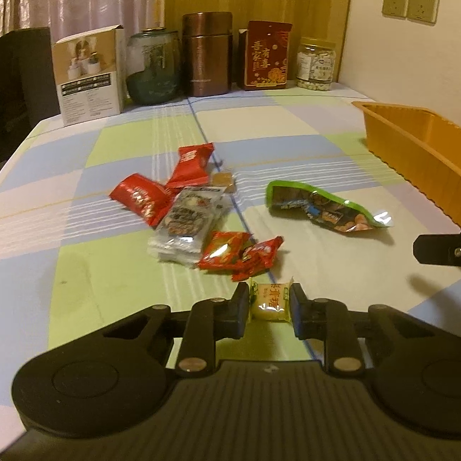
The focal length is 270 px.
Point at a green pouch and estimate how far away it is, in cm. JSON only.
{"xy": [323, 207], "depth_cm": 21.7}
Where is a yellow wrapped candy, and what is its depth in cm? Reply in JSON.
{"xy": [270, 305], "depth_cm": 15.4}
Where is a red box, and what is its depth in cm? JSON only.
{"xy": [267, 55], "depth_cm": 50.4}
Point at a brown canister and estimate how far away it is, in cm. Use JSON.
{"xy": [206, 53], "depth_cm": 45.3}
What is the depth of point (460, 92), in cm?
37.5
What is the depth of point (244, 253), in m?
0.19
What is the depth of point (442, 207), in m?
0.26
